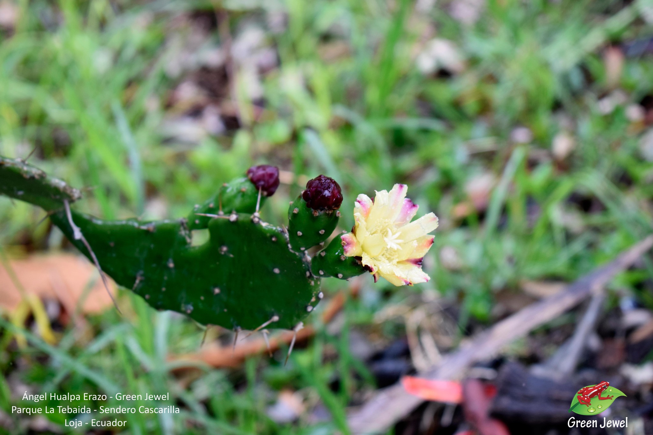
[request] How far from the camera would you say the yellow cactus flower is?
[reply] 16.0 in
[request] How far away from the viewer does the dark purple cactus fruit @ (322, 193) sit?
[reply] 15.6 in
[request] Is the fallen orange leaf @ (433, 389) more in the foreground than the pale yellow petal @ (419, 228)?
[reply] Nope
